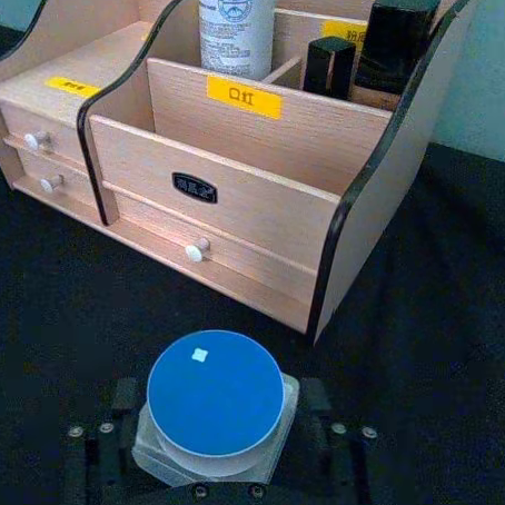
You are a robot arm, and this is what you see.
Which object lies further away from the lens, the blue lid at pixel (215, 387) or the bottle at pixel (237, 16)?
bottle
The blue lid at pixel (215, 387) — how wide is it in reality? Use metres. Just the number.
0.046
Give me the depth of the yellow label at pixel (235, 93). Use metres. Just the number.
0.257
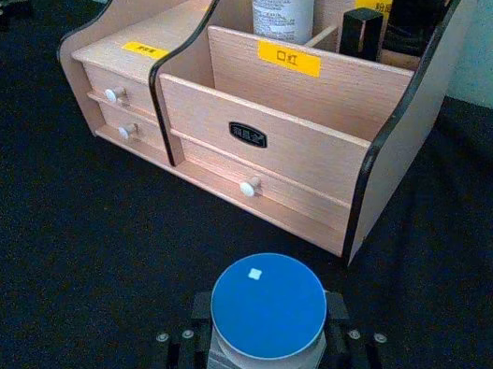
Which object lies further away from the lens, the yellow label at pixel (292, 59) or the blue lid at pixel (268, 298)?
yellow label
